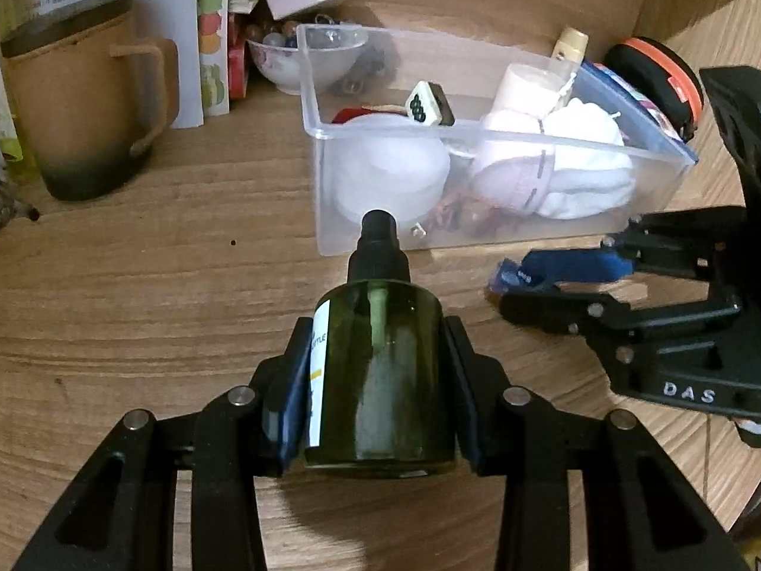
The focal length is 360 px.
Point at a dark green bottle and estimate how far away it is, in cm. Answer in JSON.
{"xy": [379, 417], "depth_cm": 7.6}
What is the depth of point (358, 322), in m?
0.094
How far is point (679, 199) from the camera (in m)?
0.305
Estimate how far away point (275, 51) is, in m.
0.247
